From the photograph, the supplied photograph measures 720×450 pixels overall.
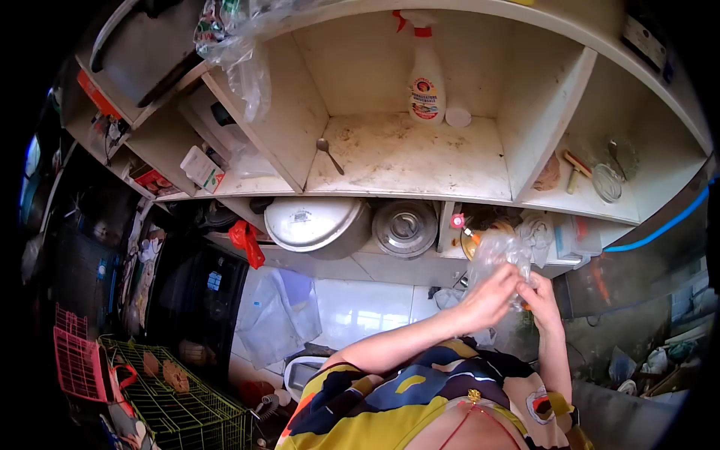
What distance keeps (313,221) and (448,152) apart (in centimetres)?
38.6

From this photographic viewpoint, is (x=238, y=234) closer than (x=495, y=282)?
No

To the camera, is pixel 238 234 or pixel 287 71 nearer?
pixel 287 71

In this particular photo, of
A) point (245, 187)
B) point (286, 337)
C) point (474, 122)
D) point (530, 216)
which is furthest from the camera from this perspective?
point (286, 337)

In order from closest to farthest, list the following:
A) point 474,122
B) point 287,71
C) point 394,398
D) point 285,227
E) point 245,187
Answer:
point 394,398
point 287,71
point 474,122
point 245,187
point 285,227

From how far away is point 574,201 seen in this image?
37.4cm

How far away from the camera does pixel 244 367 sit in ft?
4.35

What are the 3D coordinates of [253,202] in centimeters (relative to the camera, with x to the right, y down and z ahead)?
(-40.7, -11.1, 70.4)

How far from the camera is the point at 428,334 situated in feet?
1.11

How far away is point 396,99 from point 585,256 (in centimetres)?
77.6

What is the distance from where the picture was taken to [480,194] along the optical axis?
42.4cm

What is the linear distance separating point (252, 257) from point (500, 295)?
82.3 centimetres

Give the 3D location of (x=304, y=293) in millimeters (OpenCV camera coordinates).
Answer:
(-475, 406, 1519)

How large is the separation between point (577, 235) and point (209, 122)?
114.9 cm

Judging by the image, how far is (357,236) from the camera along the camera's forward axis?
73.0 cm

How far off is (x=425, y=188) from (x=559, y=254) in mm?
623

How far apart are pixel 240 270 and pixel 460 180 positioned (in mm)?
1701

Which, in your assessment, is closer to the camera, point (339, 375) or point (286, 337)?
point (339, 375)

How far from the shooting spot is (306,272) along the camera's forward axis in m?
1.34

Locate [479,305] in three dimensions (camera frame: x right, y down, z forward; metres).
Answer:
(0.169, 0.111, 0.326)

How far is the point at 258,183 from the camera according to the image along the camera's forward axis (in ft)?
1.82

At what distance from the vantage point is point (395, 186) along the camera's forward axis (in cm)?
46.3

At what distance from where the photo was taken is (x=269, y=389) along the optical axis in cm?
118.6
